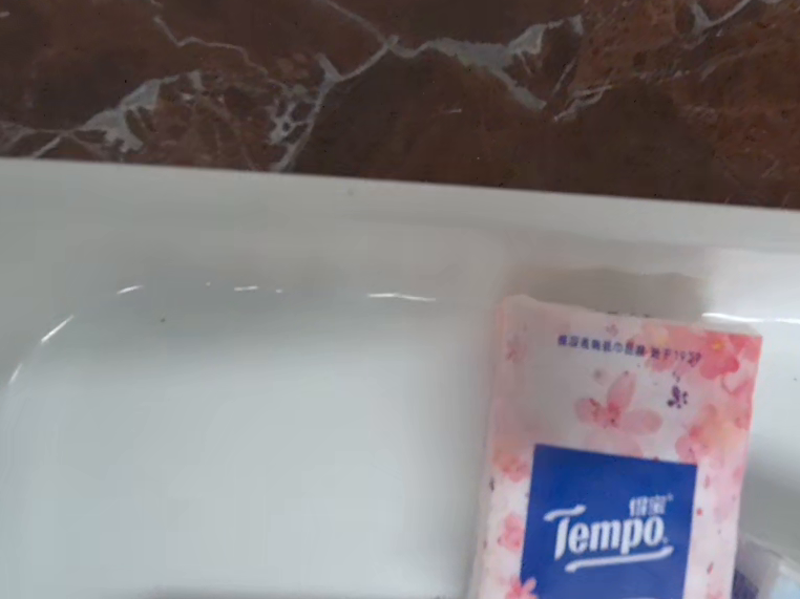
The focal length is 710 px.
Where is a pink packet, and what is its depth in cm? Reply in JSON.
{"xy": [625, 400], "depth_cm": 13.9}
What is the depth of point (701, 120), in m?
0.171
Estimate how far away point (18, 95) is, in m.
0.159
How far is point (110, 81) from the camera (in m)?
0.161
